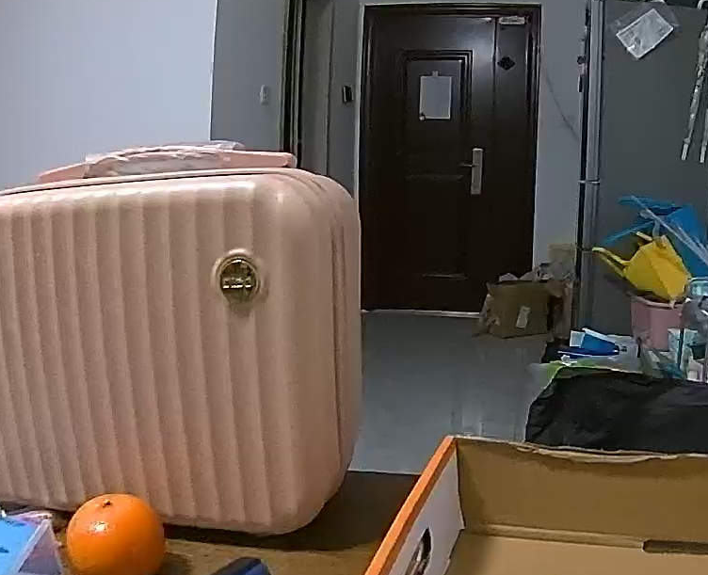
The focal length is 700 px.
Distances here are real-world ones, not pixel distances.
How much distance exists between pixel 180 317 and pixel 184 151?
13.8 cm

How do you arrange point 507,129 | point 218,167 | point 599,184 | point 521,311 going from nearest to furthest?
point 218,167 → point 599,184 → point 521,311 → point 507,129

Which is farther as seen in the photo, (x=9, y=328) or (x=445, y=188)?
(x=445, y=188)

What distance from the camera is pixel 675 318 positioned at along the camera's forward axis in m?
2.235

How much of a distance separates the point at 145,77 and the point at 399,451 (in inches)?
69.57

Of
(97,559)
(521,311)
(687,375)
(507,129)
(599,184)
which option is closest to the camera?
(97,559)

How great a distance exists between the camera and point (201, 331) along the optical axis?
41.5 centimetres

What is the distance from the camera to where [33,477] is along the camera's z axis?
1.524ft

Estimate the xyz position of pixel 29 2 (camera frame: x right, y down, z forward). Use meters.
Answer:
(-1.481, -1.285, 2.716)

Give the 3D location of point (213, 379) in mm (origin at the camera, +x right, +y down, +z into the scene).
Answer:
(-86, 53, 419)

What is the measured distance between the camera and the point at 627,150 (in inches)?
107.20

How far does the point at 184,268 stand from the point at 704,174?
2768mm

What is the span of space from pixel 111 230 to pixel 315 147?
3623mm

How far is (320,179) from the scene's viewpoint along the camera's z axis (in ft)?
1.561

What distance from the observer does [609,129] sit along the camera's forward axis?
2.724 metres

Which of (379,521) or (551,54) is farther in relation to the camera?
(551,54)

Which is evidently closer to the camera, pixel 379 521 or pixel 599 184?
pixel 379 521

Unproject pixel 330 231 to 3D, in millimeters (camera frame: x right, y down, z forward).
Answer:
(-15, -35, 435)

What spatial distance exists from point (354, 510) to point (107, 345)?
0.209m

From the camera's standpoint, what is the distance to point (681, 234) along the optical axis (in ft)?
7.487

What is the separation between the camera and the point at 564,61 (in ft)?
14.120

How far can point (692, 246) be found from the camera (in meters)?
2.194

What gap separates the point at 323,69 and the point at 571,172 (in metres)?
1.742
